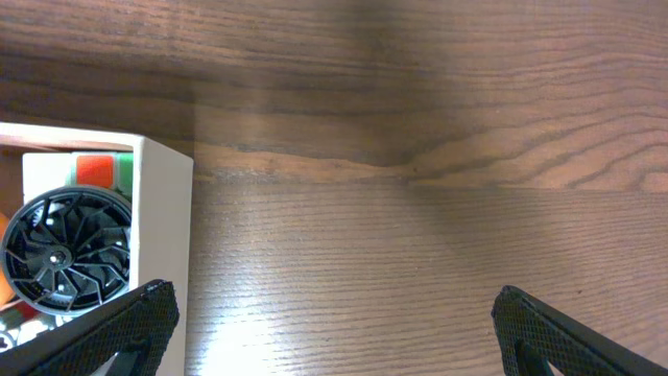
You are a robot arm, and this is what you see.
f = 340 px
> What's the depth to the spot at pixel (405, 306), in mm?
249
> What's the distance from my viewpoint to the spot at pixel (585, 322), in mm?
283
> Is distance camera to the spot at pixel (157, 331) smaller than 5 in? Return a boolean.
True
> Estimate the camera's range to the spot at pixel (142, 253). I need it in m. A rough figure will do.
0.12
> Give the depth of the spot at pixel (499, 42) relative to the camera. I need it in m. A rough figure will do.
0.27
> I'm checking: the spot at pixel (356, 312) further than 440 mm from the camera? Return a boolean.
False
